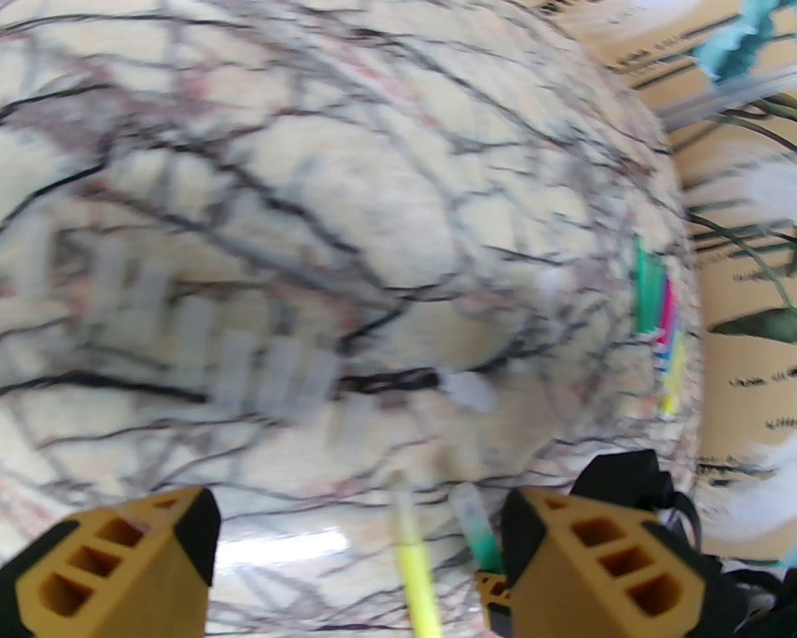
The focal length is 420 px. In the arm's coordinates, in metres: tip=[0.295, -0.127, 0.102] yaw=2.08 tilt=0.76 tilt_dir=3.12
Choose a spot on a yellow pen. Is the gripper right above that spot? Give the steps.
Yellow pen: pixel (411, 550)
Spot straight below the gripper: (248, 440)
Error right in the picture ≈ 0.084 m
Error up in the picture ≈ -0.069 m
Picture right, in the arm's axes = (cos(yaw), sin(yaw)) = (cos(2.08), sin(2.08)) = (-0.487, 0.873)
Picture up, in the arm's axes = (-sin(yaw), cos(yaw)) = (-0.873, -0.487)
Move = error right × picture right + error up × picture up = 0.084 × (-0.487, 0.873) + (-0.069) × (-0.873, -0.487) = (0.019, 0.107) m
New position = tip + move = (0.295, -0.127) + (0.019, 0.107) = (0.314, -0.020) m
Distance to move = √(0.019² + 0.107²) = 0.109 m
Lined up (within 0.02 m)? 0.109 ≥ 0.02, so no
